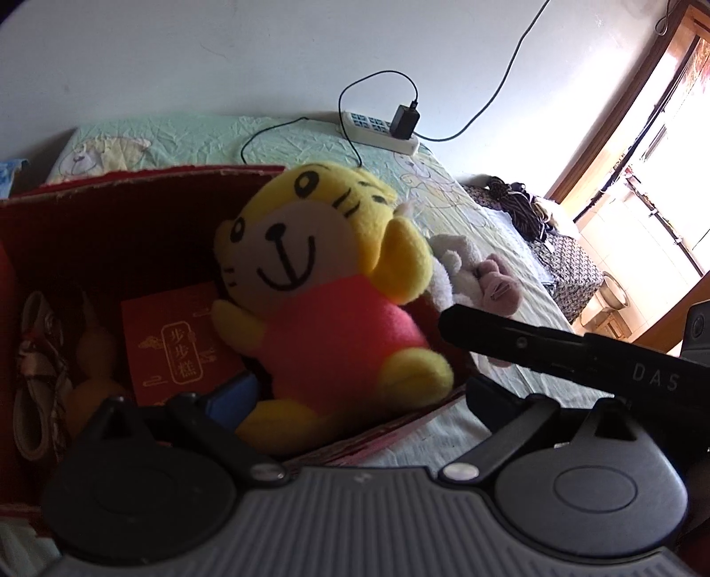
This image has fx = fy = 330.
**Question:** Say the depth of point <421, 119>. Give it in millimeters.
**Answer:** 730

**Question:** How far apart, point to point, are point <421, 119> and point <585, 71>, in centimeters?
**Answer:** 69.0

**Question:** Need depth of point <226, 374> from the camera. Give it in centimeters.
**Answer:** 19.7

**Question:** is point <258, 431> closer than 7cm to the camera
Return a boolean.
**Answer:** False

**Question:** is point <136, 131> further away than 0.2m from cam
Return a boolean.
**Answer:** True

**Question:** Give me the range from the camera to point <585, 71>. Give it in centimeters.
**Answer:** 73.8

